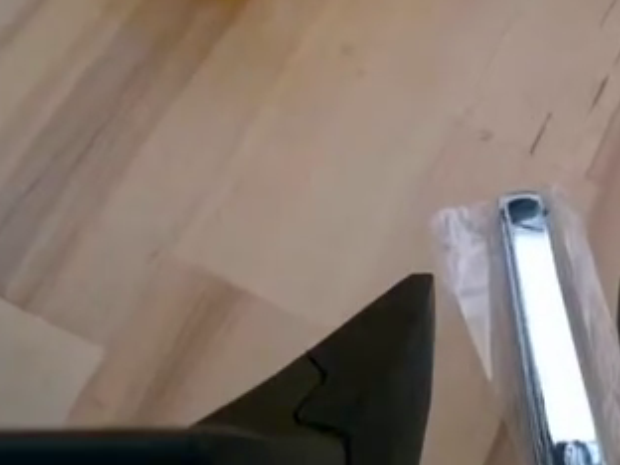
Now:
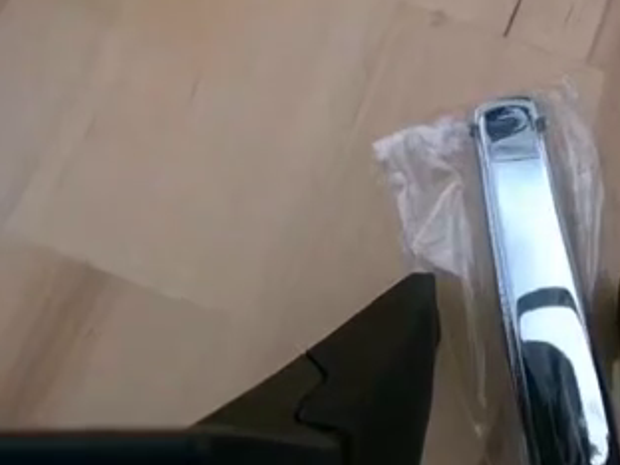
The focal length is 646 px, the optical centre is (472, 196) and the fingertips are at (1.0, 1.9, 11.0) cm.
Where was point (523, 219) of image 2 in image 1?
[533, 275]
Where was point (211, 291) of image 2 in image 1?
[313, 308]
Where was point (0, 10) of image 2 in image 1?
[177, 97]
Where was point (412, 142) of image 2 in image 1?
[457, 217]
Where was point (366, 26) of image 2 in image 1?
[434, 136]
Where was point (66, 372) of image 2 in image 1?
[210, 353]
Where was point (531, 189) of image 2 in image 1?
[541, 262]
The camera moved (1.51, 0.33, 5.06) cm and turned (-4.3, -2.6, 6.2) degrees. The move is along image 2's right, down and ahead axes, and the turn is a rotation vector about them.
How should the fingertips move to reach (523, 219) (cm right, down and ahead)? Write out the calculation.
Match in image 1: (533, 275)
Lens distortion: small
Corrected for the turn = (533, 275) rotated by (4.3, 2.6, -6.2) degrees = (568, 218)
Shift in x = 568 - 523 = 45 px
Pixels from centre = 568 - 472 = 96 px
Depth = (focal length * move right - pixels from centre * move ahead) / shift = (646 * 1.51 - 96 * 5.06) / 45 = (975.46 - 485.76) / 45 = 489.7 / 45 = 10.9 cm
Right of the camera = (x - centre x) * depth / focal length = (523 - 472) * 10.9 / 646 = 0.9 cm
Down from the camera = (y - centre y) * depth / focal length = (219 - 196) * 10.9 / 646 = 0.4 cm
From the fingertips = (right, down, depth) - fingertips = (0.9, 0.4, 10.9) - (1.0, 1.9, 11.0) = (-0.1, -1.5, -0.1) cm
Between the fingers? maybe
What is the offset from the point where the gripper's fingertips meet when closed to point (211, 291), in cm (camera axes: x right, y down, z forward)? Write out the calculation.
Match in image 1: (313, 308)
Lens distortion: small
Corrected for the turn = (313, 308) rotated by (4.3, 2.6, -6.2) degrees = (355, 272)
Shift in x = 355 - 211 = 144 px
Pixels from centre = 355 - 472 = -117 px
Depth = (focal length * move right - pixels from centre * move ahead) / shift = (646 * 1.51 - (-117) * 5.06) / 144 = (975.46 - (-592.02)) / 144 = 1567.48 / 144 = 10.9 cm
Right of the camera = (x - centre x) * depth / focal length = (211 - 472) * 10.9 / 646 = -4.4 cm
Down from the camera = (y - centre y) * depth / focal length = (291 - 196) * 10.9 / 646 = 1.6 cm
From the fingertips = (right, down, depth) - fingertips = (-4.4, 1.6, 10.9) - (1.0, 1.9, 11.0) = (-5.4, -0.3, -0.1) cm
Between the fingers? no
